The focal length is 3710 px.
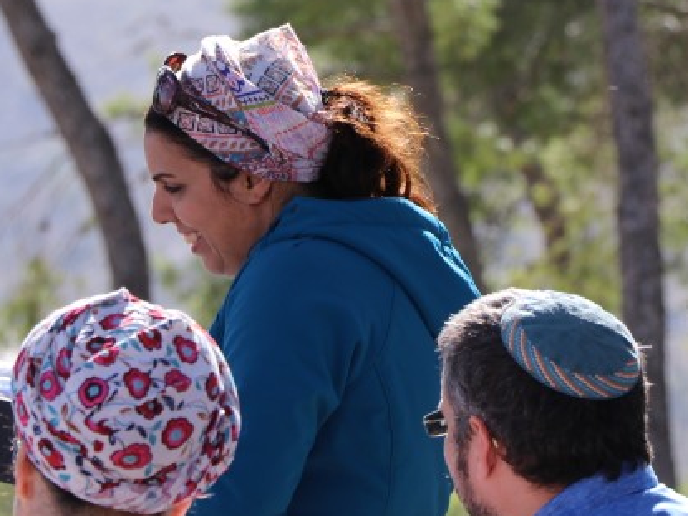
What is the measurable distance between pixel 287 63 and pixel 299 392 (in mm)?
883

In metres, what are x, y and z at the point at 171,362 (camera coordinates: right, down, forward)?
(-0.18, 0.11, 3.84)

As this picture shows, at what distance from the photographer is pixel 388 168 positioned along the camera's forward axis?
5940mm

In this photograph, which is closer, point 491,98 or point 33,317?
point 33,317

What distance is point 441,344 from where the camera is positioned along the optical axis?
470 cm

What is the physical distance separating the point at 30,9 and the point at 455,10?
34.8ft

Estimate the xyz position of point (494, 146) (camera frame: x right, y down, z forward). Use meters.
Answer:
(1.16, -0.85, 28.53)

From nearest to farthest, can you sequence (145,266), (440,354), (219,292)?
(440,354), (145,266), (219,292)

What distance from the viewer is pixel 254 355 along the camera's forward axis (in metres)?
5.17

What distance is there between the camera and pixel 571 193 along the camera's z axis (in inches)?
1188

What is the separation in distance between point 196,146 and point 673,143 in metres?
29.1

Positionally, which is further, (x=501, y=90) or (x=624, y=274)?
(x=501, y=90)

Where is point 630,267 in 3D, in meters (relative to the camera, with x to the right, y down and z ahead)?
(1.42, 0.05, 18.33)

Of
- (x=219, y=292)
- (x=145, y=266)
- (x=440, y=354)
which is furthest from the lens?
(x=219, y=292)

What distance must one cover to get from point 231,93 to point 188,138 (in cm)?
12

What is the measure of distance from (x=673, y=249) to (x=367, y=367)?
2972 centimetres

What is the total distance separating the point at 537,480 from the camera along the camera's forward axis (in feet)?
14.7

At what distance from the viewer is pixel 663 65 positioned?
3025 cm

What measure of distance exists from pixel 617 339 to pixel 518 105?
2776 centimetres

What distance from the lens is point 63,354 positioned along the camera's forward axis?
3.82 metres

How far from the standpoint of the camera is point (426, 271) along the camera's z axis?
18.5ft

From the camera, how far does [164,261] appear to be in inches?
1372

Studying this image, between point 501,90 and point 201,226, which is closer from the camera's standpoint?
point 201,226
